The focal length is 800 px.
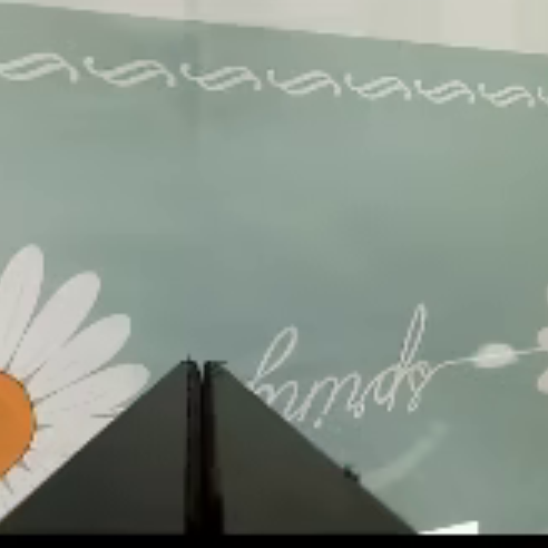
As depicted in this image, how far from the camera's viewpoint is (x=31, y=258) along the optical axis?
25.9 centimetres

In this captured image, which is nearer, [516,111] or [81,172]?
[81,172]

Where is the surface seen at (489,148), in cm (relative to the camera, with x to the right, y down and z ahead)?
(9.4, -5.5, 36.0)

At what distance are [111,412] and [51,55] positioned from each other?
0.12 meters

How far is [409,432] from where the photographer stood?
0.35 m

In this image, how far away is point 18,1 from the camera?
0.25 m

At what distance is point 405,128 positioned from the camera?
1.100 ft

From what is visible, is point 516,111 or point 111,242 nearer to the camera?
point 111,242

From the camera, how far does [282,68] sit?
30.2 cm

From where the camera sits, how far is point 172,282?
28.7cm

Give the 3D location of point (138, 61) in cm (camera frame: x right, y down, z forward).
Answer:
(-4.6, -7.3, 27.2)

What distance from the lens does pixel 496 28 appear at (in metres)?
0.35

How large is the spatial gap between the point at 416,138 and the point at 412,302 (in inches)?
2.71

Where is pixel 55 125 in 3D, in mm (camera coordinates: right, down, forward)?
(-72, -49, 259)

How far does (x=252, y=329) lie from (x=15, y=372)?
91 millimetres

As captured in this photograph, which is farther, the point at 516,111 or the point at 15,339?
the point at 516,111

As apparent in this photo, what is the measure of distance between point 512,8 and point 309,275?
0.503 ft

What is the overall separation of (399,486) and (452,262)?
3.92 inches

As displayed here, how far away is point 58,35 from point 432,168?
16.6 cm

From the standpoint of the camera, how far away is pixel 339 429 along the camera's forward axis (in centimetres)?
33.2

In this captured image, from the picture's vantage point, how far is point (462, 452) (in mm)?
371
